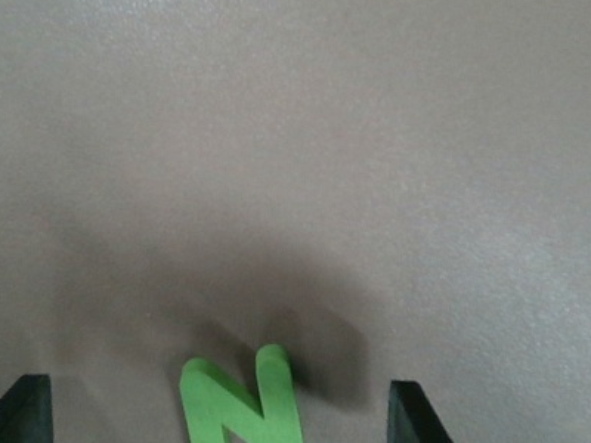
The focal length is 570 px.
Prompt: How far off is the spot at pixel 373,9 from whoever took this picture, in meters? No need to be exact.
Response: 0.15 meters.

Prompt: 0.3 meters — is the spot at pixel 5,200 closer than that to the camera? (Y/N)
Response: Y.

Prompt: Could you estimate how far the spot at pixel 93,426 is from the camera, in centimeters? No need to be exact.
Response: 16 centimeters.

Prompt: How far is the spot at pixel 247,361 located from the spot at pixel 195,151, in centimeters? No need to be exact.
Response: 6 centimeters.

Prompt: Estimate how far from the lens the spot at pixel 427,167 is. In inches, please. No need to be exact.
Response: 6 inches.

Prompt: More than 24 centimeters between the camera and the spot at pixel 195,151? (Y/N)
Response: N.

